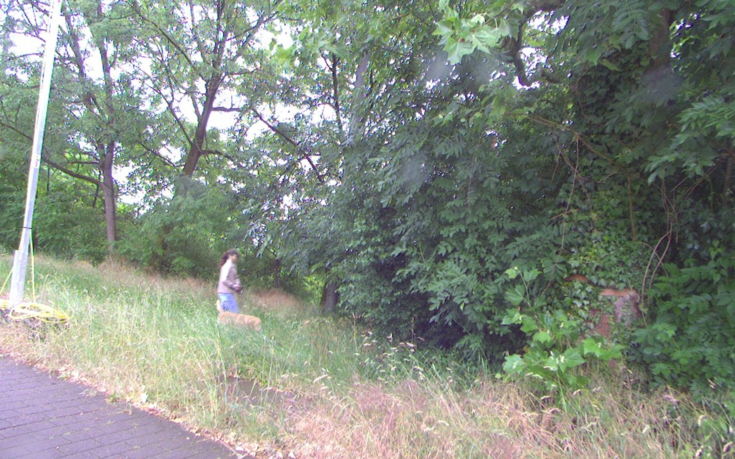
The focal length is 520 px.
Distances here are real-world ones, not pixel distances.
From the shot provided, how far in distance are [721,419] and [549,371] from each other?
1.12 m

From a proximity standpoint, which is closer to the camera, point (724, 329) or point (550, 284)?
point (724, 329)

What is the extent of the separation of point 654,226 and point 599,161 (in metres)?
0.66

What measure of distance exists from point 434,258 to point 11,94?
1465cm

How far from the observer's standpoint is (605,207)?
424 centimetres

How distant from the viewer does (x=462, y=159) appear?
14.0ft

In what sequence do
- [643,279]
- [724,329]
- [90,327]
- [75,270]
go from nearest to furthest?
[724,329]
[643,279]
[90,327]
[75,270]

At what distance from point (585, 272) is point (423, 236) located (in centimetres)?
140

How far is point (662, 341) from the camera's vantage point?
12.1 ft

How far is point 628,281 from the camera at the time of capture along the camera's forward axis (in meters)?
4.11

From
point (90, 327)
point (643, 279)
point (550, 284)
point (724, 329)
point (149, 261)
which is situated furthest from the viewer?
point (149, 261)

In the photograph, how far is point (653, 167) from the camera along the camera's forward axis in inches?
152

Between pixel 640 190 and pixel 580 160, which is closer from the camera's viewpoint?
pixel 640 190

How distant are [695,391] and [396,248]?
2.81 meters

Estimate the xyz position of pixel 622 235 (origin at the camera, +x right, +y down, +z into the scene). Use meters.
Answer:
(2.03, 0.05, 4.20)

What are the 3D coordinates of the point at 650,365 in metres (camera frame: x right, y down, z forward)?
(2.22, 1.03, 4.06)

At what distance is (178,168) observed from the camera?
18.2m

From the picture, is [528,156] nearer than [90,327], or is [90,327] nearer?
[528,156]

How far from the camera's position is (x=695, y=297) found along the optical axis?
155 inches

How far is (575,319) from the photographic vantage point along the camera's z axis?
13.8 feet

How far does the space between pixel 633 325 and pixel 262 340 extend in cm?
444

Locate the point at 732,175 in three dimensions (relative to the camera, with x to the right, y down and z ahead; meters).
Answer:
(2.50, -0.35, 3.67)

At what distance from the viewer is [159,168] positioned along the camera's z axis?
1683cm
